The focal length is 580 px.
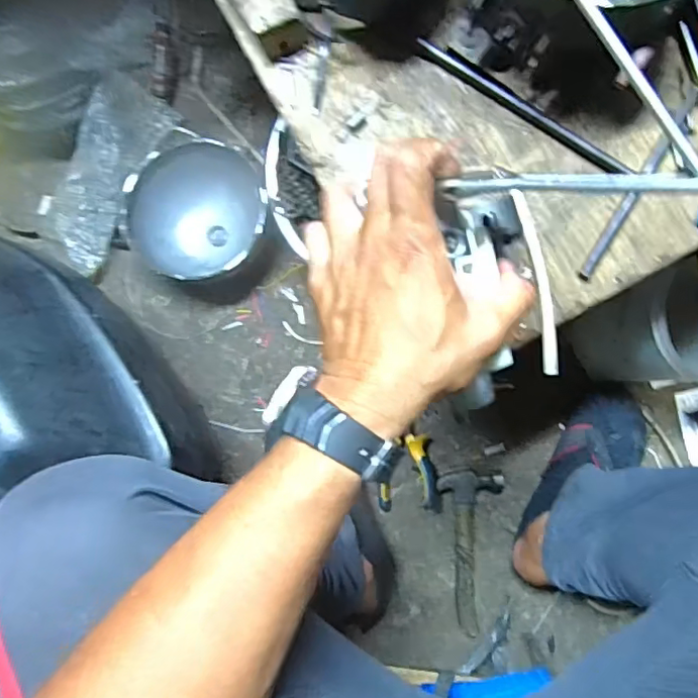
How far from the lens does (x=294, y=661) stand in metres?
0.44

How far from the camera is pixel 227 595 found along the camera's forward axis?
11.04 inches

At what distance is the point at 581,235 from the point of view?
441 millimetres

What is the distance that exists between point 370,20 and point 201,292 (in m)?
0.45

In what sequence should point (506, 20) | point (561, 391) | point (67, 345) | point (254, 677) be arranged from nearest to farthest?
point (254, 677) < point (506, 20) < point (67, 345) < point (561, 391)

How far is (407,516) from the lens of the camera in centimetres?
76.7

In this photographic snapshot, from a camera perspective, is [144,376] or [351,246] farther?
[144,376]

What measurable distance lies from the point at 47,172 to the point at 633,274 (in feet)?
2.50

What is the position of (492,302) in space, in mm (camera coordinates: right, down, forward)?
(81, -26, 305)

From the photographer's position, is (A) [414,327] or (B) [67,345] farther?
(B) [67,345]

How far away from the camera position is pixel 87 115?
2.589 feet

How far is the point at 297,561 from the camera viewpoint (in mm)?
287

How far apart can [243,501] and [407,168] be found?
179 mm

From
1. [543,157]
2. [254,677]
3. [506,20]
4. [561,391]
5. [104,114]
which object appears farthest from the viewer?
[104,114]

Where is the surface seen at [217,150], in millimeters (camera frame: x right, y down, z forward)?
(-162, -265, 807)

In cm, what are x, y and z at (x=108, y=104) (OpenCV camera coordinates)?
(-29.3, -31.3, 80.3)

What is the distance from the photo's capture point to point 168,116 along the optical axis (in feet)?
2.73

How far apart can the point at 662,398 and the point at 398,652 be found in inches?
19.17

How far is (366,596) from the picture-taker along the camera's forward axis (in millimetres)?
661

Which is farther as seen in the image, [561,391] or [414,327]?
[561,391]

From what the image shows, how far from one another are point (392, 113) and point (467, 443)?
446mm

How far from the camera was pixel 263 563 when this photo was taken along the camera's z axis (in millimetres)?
283

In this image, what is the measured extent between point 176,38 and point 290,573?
798 mm
